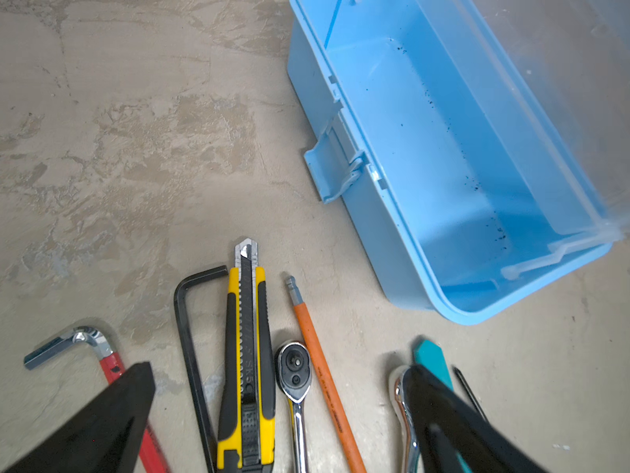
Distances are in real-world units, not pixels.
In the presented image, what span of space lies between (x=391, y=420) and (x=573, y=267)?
159 mm

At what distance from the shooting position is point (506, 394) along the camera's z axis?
0.246 metres

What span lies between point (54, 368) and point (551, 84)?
0.563 m

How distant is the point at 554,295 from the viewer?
282mm

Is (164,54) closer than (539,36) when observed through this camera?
Yes

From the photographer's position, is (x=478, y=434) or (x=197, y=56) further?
(x=197, y=56)

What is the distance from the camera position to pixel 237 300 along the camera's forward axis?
0.194 m

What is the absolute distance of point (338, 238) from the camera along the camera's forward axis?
241 mm

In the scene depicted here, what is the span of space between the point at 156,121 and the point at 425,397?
10.54 inches

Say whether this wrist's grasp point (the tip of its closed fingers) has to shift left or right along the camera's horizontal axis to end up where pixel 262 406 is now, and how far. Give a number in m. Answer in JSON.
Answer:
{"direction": "left", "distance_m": 0.023}

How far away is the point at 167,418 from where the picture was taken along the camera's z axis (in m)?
0.177

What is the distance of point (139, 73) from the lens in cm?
22.9

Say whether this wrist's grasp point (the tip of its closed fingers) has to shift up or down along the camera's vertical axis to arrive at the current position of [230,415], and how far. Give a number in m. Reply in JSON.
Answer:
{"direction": "down", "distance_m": 0.064}

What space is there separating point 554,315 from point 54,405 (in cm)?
41.3

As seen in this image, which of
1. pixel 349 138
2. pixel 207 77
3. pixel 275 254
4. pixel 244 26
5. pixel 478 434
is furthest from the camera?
pixel 244 26

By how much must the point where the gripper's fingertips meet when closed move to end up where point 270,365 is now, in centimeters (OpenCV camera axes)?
(-1.9, 3.8, 9.5)

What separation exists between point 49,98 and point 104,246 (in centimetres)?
14.4

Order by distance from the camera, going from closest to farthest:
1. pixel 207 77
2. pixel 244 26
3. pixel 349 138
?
1. pixel 349 138
2. pixel 207 77
3. pixel 244 26

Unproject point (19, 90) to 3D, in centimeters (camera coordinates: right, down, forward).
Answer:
(-26.6, -12.3, 19.8)

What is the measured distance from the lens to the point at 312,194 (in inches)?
9.62

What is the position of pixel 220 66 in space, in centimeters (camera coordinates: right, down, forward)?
(-9.6, -16.1, 25.2)

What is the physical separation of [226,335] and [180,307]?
4.1 cm

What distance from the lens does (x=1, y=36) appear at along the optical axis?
0.204 metres

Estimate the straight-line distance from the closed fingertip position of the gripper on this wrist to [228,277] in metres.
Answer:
0.130

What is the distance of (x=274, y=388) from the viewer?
0.186 meters

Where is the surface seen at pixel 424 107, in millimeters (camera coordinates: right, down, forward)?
(115, -130, 299)
